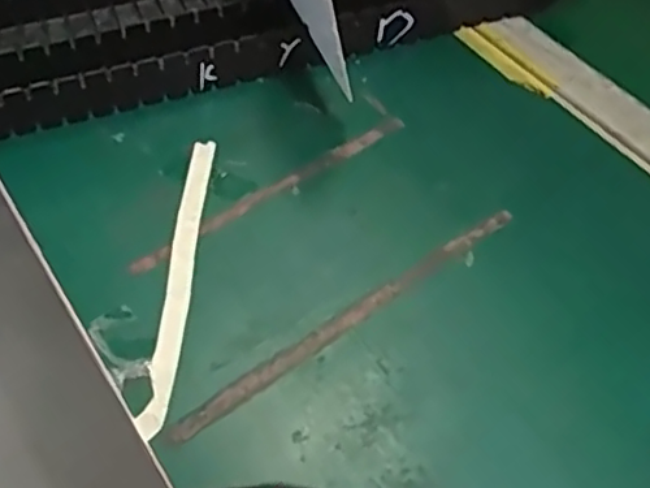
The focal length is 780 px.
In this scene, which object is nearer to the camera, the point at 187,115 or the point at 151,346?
the point at 151,346

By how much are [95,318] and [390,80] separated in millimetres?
231

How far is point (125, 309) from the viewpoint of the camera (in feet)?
1.23

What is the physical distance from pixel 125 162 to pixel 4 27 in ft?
0.47

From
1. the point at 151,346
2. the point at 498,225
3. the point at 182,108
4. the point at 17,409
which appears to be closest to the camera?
the point at 151,346

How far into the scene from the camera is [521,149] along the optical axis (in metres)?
0.45

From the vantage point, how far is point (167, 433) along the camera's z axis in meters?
0.34

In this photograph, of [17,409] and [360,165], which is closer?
[360,165]

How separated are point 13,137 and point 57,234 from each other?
8.5 centimetres

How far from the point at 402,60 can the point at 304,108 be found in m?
0.08

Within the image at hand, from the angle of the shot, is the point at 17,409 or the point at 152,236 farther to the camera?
the point at 17,409

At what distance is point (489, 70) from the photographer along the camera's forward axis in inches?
19.07

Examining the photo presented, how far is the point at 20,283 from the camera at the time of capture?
1.27 m

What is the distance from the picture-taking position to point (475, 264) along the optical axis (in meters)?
0.40

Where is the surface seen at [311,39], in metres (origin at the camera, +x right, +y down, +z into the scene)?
(-0.008, -0.123, 0.465)

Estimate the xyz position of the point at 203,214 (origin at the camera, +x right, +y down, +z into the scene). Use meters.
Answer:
(-0.065, -0.016, 0.413)

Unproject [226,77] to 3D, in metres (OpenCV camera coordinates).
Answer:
(-0.059, -0.100, 0.464)

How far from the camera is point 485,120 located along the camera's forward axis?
463mm

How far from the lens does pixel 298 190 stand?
427 millimetres

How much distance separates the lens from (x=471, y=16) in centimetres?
49.8

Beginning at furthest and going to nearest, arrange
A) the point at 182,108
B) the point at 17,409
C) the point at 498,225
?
the point at 17,409, the point at 182,108, the point at 498,225

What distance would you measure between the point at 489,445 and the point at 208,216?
0.18m

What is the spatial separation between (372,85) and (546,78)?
106 millimetres
